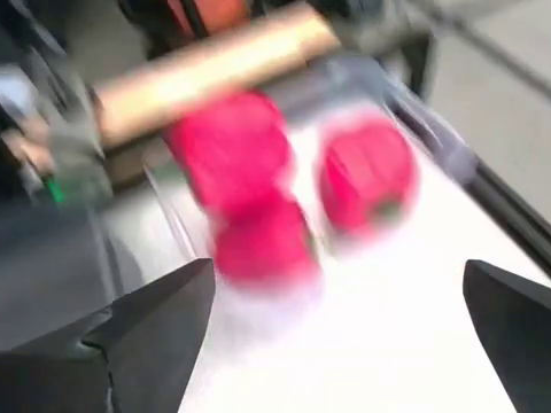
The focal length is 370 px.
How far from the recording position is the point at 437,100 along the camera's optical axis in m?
1.526

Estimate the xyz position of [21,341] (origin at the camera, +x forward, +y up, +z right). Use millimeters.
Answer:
(307, -106, -199)

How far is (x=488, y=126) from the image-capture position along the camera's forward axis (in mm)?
1399

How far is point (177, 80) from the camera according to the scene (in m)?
0.457

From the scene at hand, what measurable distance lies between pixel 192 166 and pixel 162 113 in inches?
7.95

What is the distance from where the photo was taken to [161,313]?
7.6 centimetres

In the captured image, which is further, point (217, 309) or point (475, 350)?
point (217, 309)

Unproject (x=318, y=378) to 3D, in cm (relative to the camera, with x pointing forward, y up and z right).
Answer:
(25.1, -11.7, 3.0)

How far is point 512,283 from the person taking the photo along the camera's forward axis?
0.273ft

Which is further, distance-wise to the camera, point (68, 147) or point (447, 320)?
point (68, 147)

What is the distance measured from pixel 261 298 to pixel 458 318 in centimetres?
14.6

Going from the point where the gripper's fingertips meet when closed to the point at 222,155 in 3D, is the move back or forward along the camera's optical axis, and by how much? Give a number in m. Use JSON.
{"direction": "forward", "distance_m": 0.132}

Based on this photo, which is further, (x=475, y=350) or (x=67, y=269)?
(x=67, y=269)

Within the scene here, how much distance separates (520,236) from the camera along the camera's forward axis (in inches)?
10.72

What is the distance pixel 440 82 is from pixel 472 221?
4.979ft

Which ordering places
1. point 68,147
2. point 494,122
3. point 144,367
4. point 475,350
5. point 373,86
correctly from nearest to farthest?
point 144,367, point 475,350, point 373,86, point 68,147, point 494,122

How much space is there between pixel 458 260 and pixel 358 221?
3.49 inches

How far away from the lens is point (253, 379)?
26.0cm

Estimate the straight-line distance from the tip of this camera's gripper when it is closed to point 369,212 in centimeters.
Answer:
15.6

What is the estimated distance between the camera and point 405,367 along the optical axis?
0.244m

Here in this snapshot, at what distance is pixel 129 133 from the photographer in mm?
405

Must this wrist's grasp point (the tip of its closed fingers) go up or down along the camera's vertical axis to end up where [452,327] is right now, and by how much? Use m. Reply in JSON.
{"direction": "down", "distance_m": 0.066}

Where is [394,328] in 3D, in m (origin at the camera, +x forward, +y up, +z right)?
(0.259, -0.087, 0.085)

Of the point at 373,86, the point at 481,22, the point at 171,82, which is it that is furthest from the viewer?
the point at 481,22

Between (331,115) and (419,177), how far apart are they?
117 millimetres

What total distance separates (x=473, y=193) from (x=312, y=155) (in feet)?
0.488

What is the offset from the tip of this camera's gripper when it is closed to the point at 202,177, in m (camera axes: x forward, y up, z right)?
(0.136, 0.038, -0.066)
